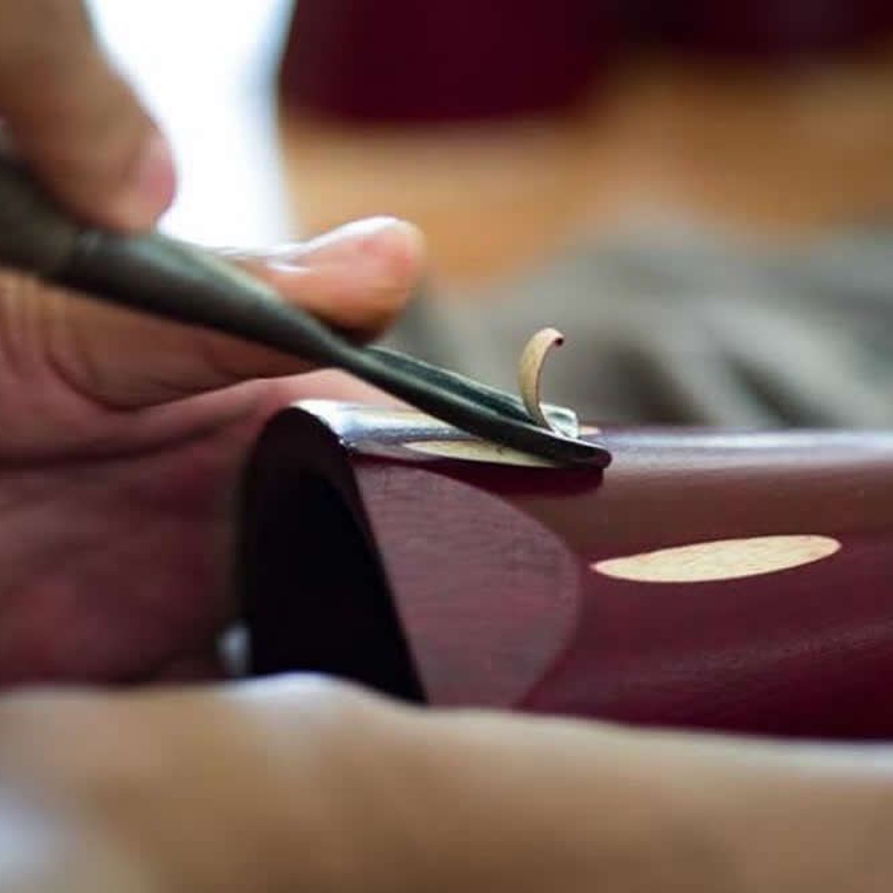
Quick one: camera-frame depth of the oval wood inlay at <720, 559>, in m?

0.441

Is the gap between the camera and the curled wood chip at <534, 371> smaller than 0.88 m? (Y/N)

Y.

